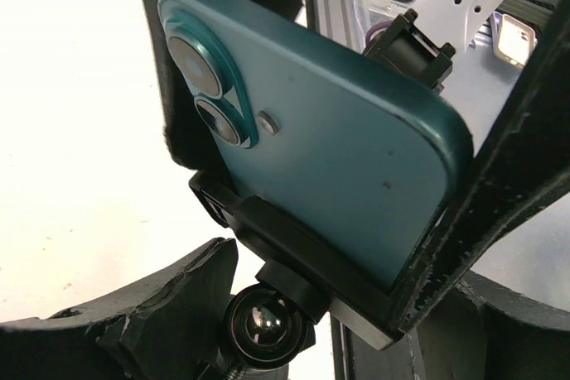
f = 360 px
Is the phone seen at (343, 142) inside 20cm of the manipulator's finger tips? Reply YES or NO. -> YES
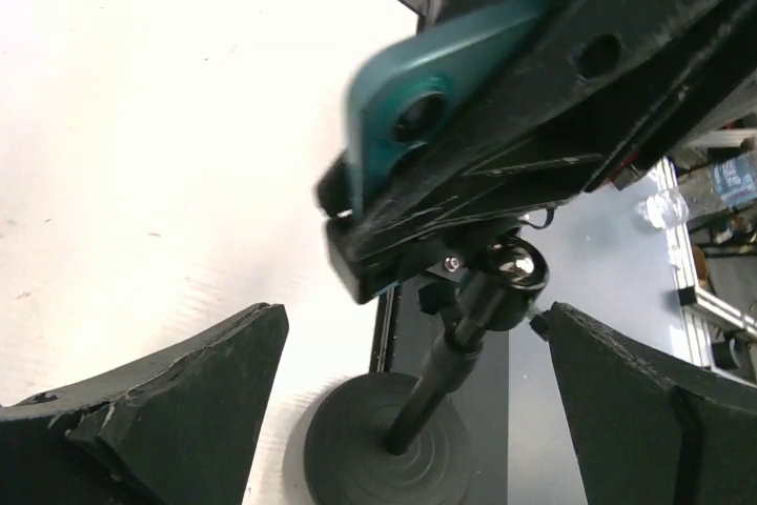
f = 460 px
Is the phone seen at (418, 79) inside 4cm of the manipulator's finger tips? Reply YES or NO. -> NO
